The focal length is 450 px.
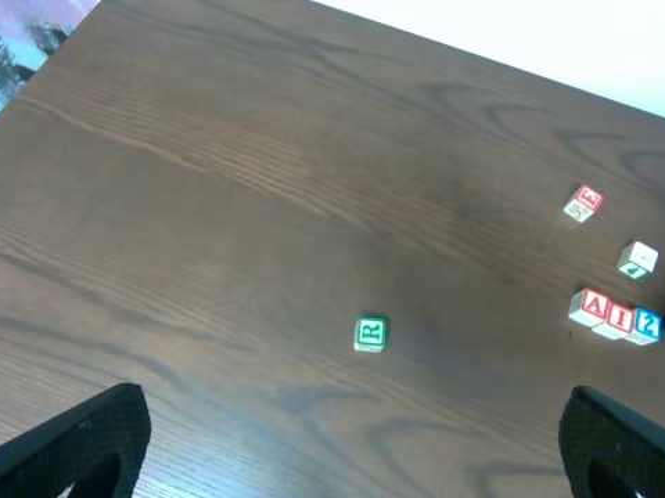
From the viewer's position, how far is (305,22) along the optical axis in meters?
0.689

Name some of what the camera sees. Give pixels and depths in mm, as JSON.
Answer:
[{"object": "cube", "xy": [593, 307], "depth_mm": 491}]

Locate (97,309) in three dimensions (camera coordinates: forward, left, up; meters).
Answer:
(0.503, 0.257, -0.066)

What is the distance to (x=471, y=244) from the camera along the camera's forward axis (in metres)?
0.551

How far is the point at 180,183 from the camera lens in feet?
1.869

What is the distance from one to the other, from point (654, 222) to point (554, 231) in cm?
14.3

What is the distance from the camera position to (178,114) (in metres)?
0.611

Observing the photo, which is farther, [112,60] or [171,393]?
[112,60]

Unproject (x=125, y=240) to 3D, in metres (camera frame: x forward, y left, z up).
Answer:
(0.536, 0.242, 0.011)

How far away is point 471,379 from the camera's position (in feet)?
1.594

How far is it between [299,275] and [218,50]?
370mm

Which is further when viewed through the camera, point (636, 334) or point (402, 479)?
point (636, 334)

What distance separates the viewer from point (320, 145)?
600mm

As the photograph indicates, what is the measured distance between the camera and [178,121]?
0.607m

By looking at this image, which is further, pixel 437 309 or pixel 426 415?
pixel 437 309

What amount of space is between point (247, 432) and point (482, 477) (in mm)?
243

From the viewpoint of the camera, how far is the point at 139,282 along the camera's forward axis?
516mm

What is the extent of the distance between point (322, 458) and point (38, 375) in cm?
30.5
